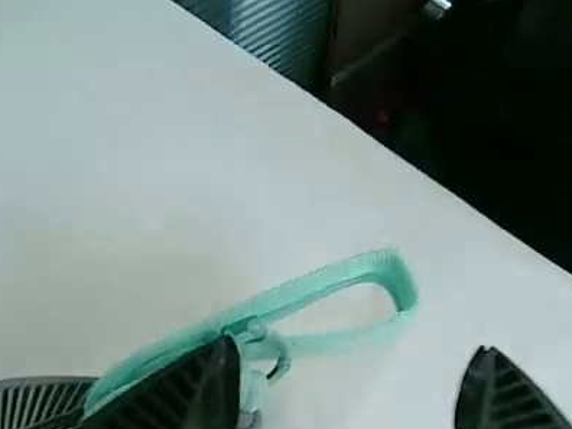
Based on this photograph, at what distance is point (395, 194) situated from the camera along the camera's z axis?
52.2 cm

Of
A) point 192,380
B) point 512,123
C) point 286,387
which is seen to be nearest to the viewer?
point 192,380

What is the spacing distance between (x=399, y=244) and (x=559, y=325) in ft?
0.41

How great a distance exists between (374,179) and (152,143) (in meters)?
0.18

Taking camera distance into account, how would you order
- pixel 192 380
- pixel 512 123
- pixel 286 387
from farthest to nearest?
pixel 512 123
pixel 286 387
pixel 192 380

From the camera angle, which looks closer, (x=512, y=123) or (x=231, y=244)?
(x=231, y=244)

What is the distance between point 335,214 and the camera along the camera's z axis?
503 millimetres

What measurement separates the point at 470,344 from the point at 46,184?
323mm

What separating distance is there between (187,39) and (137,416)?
521 mm

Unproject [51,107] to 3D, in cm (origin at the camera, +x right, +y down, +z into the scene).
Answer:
(-18.7, -8.5, 51.8)

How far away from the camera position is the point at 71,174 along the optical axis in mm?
486

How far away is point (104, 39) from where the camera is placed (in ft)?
1.87

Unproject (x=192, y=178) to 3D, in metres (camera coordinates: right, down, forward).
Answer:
(-0.072, -0.028, 0.502)

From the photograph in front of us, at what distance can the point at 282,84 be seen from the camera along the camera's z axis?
0.57m

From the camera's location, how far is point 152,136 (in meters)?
0.52

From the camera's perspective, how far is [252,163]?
51.8 centimetres

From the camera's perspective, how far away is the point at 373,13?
48.68 inches

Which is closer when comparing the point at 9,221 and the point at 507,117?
the point at 9,221

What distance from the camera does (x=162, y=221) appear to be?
47.6cm

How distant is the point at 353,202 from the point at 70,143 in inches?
8.80

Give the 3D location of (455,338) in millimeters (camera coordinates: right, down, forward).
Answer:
(117, 86, 456)

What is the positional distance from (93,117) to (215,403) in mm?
439

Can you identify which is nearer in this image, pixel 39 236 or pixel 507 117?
pixel 39 236
